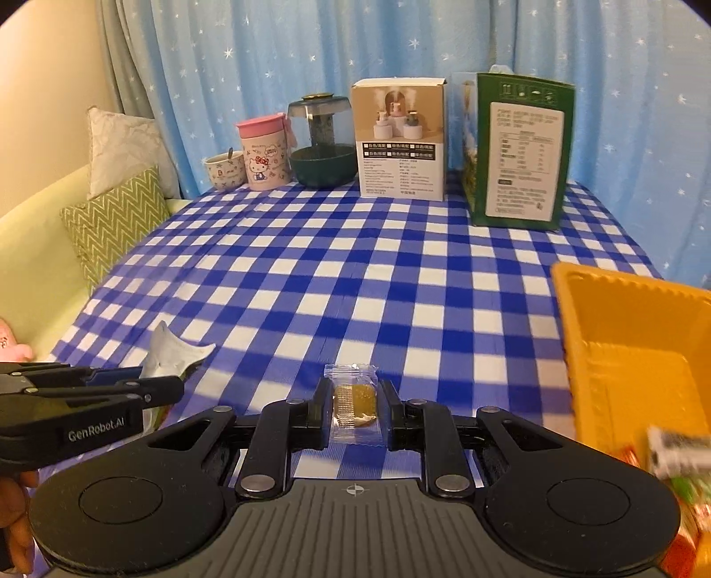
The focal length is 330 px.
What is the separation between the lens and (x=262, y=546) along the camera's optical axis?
4.0 cm

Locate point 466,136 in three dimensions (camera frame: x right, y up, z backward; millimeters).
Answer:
(155, 237, -397)

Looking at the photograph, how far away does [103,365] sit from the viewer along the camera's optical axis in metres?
0.282

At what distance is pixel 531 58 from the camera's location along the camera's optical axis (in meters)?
0.444

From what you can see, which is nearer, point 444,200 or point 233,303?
point 233,303

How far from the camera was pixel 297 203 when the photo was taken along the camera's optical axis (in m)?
0.518

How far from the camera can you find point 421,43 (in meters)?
0.566

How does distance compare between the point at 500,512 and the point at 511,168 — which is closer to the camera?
the point at 500,512

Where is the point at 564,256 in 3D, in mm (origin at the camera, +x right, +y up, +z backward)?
(253, 62, -341)

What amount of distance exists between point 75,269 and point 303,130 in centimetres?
108.7

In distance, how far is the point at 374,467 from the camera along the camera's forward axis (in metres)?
0.199

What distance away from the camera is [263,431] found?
7.6 centimetres

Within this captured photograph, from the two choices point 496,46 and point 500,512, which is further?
point 496,46

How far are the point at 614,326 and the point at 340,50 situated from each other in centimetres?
79.0

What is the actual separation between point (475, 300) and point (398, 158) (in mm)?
266

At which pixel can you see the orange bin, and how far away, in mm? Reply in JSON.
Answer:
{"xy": [630, 355], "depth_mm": 226}

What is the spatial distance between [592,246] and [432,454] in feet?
1.413

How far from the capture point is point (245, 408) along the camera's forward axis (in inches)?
9.51

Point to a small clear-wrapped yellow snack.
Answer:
(355, 400)
